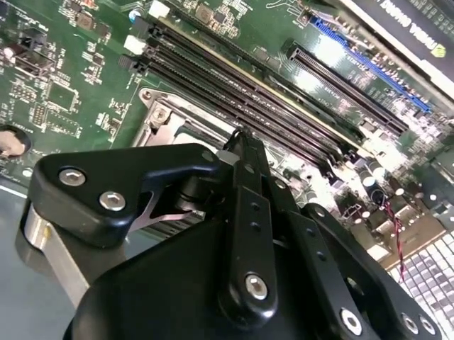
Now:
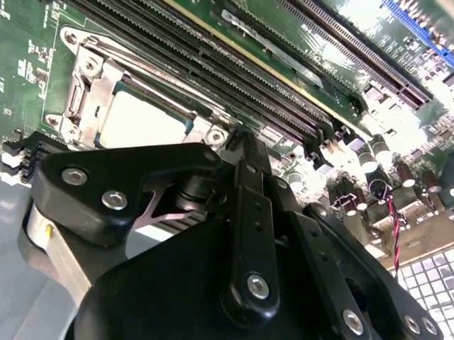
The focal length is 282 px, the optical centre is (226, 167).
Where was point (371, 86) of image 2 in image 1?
[365, 121]
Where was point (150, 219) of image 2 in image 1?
on the gripper
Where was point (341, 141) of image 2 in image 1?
[348, 161]
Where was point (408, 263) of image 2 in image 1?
[409, 256]
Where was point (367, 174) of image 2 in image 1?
[367, 188]
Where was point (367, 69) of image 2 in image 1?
[362, 109]
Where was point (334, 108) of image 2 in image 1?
[347, 137]
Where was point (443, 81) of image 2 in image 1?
[413, 116]
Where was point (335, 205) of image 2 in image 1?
[345, 215]
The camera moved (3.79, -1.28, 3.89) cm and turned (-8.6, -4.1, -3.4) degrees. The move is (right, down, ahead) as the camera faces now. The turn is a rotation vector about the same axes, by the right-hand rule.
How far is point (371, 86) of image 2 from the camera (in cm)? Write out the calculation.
Match in image 1: (365, 121)
Lens distortion: small
Corrected for the turn = (365, 121) rotated by (8.6, 4.1, 3.4) degrees = (401, 83)
Disparity in x = 401 - 371 = 30 px
Pixels from centre = 401 - 226 = 175 px
Depth = (focal length * move right - pixels from centre * move ahead) / disparity = (282 * 3.79 - 175 * 3.89) / 30 = (1068.78 - 680.75) / 30 = 388.03 / 30 = 12.9 cm
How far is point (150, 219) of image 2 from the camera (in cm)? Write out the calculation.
Match in image 1: it moves with the camera, so can't triangulate
Depth by eye ~ 10.3 cm
